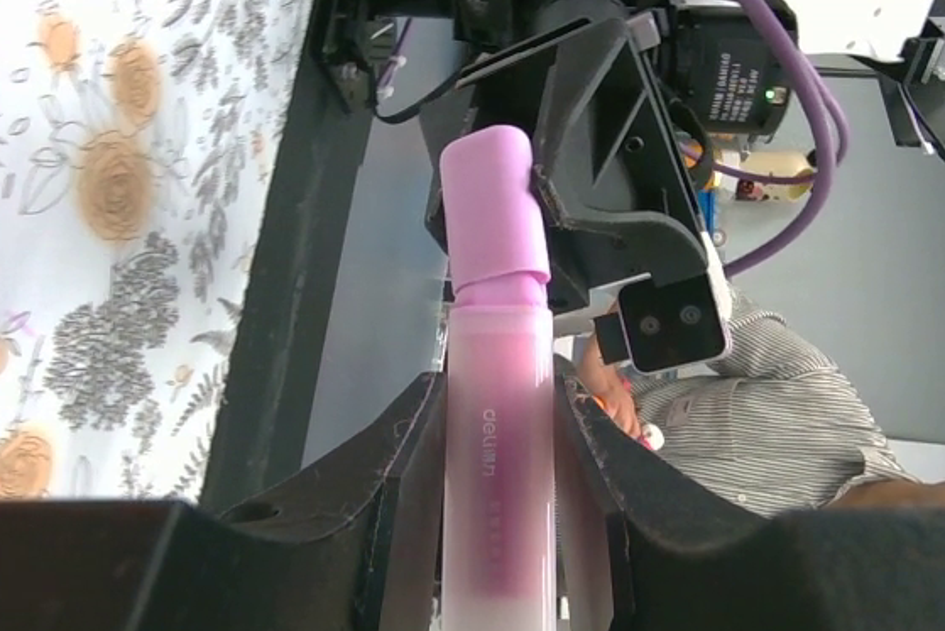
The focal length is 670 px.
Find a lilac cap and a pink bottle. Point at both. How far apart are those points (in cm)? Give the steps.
Lilac cap: at (494, 225), depth ≈ 15.0 cm
Pink bottle: at (499, 584), depth ≈ 13.4 cm
Offset across the image ≈ 7.4 cm
Depth offset = 15.0 - 13.4 = 1.6 cm
Distance = sqrt(offset across the image^2 + depth offset^2) = sqrt(7.4^2 + 1.6^2) = 7.6 cm
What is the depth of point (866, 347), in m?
2.491
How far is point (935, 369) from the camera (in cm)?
245.5
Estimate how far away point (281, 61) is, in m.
0.367
